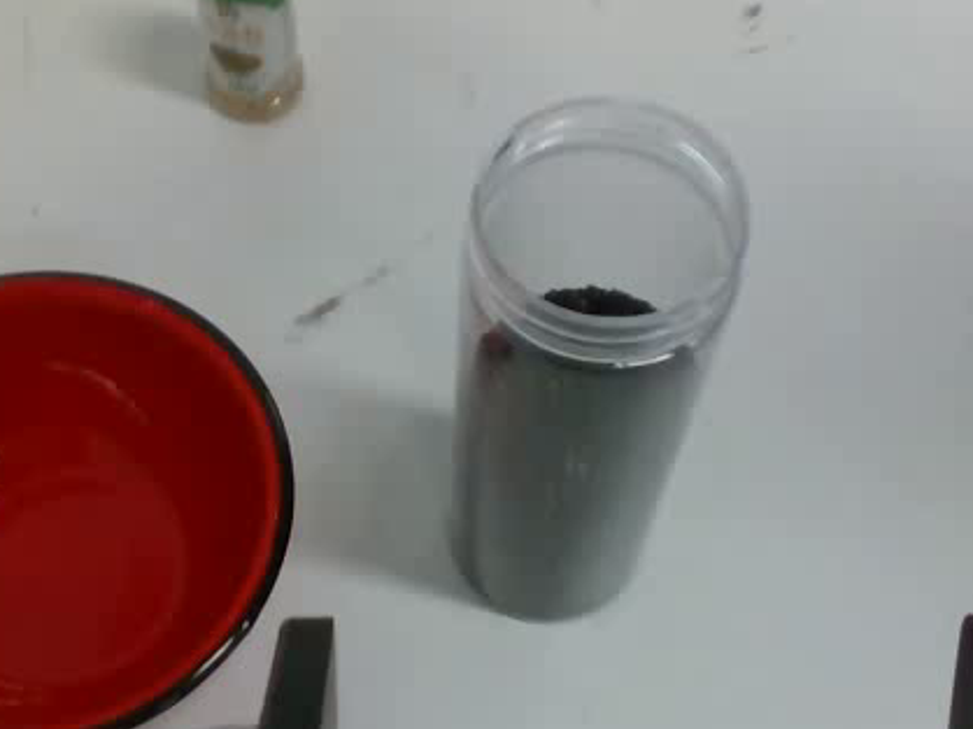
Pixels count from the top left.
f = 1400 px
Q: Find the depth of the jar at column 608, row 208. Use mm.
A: about 330 mm
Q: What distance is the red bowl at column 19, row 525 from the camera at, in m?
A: about 0.466 m
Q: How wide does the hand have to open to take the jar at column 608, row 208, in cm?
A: about 5.9 cm
